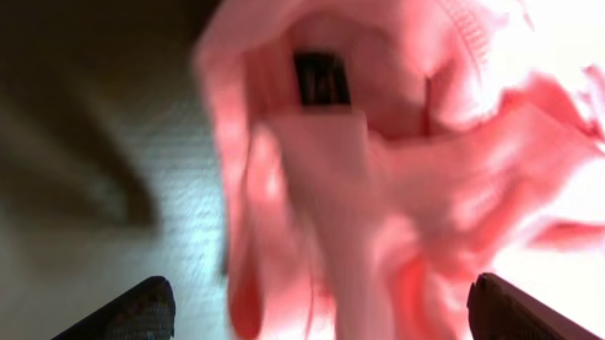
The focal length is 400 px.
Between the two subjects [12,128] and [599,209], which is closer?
[12,128]

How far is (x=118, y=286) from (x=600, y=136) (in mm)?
158

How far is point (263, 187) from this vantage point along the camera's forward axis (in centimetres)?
9.7

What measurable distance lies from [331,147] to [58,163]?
6.4cm

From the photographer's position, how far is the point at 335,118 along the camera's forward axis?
0.318ft

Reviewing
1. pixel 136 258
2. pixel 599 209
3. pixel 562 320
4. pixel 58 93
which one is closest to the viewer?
pixel 562 320

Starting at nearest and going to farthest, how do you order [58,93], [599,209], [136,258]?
[58,93] → [136,258] → [599,209]

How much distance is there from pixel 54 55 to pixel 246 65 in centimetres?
4.0

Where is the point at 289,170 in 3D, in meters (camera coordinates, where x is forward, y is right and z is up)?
(0.095, -0.003, 0.000)

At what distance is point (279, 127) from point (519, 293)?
6.2cm

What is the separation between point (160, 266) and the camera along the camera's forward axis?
11.5 cm

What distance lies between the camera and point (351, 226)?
97 millimetres

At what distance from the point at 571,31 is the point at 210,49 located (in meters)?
0.10

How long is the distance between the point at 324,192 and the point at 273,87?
0.091 feet

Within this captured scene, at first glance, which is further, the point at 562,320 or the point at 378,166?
the point at 378,166

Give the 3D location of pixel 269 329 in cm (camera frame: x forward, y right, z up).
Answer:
(9.9, -0.8, -3.9)

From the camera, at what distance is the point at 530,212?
0.12 m

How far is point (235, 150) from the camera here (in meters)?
0.10

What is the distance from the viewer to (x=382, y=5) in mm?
90

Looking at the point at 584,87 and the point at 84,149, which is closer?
the point at 84,149

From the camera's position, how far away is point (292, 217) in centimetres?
9.7

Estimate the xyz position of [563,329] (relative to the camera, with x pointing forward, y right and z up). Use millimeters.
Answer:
(64, 43, -26)

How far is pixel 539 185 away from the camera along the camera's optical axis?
0.389ft
